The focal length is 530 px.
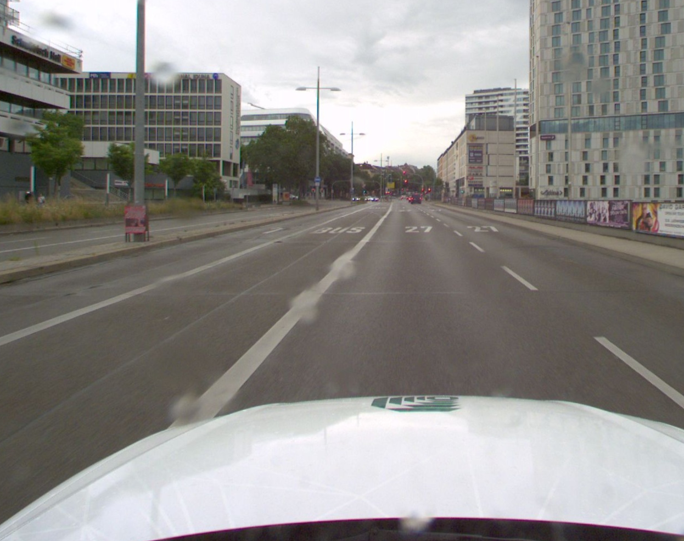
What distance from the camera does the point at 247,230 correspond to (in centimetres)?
2493

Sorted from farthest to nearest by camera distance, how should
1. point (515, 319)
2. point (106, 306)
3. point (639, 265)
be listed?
1. point (639, 265)
2. point (106, 306)
3. point (515, 319)

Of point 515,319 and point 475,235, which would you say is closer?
point 515,319

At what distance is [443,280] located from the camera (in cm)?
956

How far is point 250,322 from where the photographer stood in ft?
22.6

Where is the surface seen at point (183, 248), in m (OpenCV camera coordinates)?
(-4.70, -0.74, 17.01)

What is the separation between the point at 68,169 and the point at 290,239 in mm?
23861

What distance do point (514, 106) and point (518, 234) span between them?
16941 mm

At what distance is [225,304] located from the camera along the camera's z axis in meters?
8.10

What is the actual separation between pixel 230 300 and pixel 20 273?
563 cm

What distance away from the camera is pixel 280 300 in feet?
26.8

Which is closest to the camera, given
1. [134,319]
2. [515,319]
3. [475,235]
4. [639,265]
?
[515,319]

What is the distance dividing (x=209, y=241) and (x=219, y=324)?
492 inches

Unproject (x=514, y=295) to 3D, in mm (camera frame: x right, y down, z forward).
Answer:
(2602, 375, 7802)

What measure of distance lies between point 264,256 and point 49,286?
529 cm

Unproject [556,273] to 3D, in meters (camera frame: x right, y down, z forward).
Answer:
(4.11, 0.07, 9.79)

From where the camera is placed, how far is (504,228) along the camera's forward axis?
23343 mm

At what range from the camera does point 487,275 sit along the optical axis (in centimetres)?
979

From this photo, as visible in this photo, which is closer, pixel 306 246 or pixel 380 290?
pixel 380 290

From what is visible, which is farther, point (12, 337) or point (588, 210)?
point (588, 210)

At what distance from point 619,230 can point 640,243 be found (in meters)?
2.77

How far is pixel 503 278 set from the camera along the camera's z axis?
9529 mm

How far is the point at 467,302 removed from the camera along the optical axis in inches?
293
